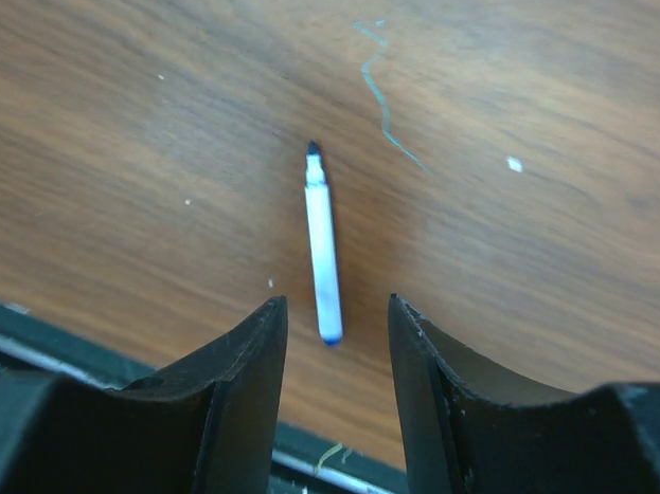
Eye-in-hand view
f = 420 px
The thin white pen near (323, 260) — depth, in m?
Answer: 0.173m
If you stretched a string from the thin white pen near (323, 260) straight to the surface at (608, 268), how long would it be, in m?
Answer: 0.120m
In the actual world, the surface at (274, 201) is how far from the surface at (127, 359), in m?
Answer: 0.113m
What depth does the camera see the surface at (261, 297) at, in m?
Answer: 0.188m
Is the gap between the camera and the surface at (608, 268) smaller than 0.11m? Answer yes or no.
Answer: no
How do the surface at (461, 267) and the surface at (406, 355) compare, which is closer to the camera?
Answer: the surface at (406, 355)
